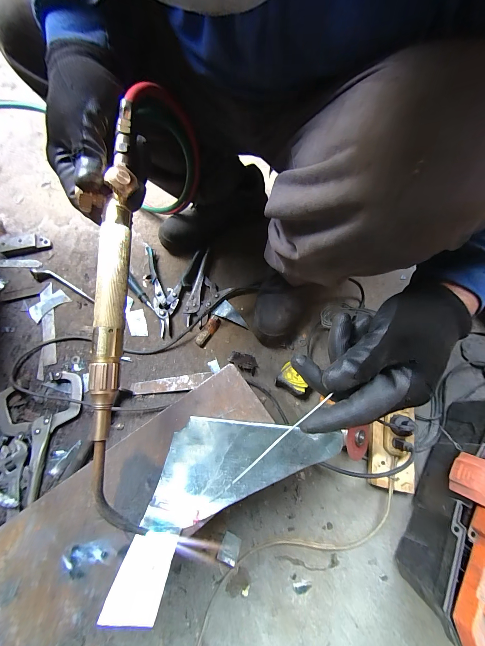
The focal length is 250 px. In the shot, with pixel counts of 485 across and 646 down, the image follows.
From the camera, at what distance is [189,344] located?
0.59m

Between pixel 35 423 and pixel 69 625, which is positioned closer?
pixel 69 625

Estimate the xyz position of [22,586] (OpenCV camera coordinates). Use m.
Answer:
(-0.211, 0.253, 0.243)

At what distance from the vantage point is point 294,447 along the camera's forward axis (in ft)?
0.93

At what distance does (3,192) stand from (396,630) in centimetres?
138.5

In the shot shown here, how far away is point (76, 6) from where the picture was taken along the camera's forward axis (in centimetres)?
24.6

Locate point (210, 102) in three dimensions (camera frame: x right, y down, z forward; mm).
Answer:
(-45, -309, 355)

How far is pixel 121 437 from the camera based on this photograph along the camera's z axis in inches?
20.32

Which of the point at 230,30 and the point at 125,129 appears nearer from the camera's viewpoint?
the point at 230,30

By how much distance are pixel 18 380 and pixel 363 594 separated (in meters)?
0.79

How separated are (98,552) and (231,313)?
445 mm

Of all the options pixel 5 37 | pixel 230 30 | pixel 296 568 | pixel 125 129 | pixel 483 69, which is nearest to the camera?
pixel 483 69

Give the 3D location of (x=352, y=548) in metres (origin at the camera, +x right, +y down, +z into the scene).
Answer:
(0.202, 0.416, 0.467)

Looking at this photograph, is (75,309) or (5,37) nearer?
(5,37)

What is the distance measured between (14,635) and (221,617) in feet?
1.11

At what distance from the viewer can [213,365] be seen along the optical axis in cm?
56.8

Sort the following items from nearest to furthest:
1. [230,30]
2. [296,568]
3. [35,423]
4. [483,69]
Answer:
[483,69]
[230,30]
[296,568]
[35,423]

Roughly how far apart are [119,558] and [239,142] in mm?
570

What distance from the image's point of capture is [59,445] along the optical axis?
507 millimetres

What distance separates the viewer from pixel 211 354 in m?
0.58

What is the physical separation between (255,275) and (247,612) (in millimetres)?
650

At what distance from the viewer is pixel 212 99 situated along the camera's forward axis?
348 millimetres

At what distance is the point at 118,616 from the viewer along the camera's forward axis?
215 mm
